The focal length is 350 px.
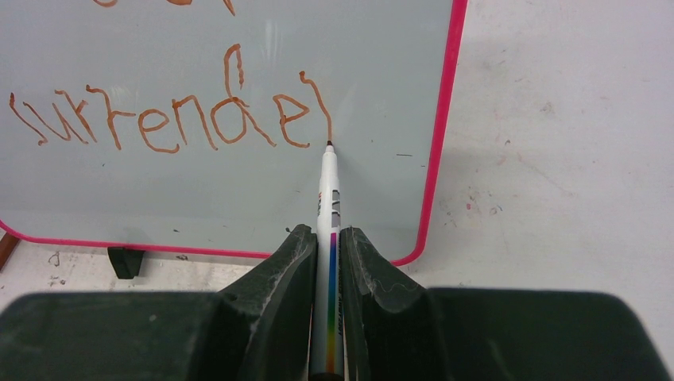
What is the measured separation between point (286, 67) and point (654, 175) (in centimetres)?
31.4

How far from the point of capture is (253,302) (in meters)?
0.07

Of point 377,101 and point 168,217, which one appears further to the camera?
point 168,217

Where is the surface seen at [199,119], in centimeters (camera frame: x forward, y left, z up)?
(20.2, 7.9, 4.2)

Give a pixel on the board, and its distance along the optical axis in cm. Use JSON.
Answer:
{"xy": [199, 191], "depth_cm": 23.7}

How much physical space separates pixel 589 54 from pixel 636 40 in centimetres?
4.9

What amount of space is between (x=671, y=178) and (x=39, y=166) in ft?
1.60

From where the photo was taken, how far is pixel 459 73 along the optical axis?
1.129ft

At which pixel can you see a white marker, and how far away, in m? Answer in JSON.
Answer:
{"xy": [327, 215], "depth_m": 0.141}

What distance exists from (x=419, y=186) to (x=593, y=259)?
0.17 m

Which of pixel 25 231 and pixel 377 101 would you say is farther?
pixel 25 231

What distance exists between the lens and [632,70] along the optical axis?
32.5cm

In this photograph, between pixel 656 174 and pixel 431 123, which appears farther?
pixel 656 174

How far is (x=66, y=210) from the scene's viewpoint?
26.5 cm

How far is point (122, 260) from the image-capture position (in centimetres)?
27.7

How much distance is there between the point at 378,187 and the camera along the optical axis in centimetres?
21.7

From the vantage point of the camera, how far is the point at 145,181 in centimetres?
23.7

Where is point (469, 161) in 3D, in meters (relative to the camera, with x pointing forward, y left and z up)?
(0.305, -0.120, 0.025)

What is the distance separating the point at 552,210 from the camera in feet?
0.92
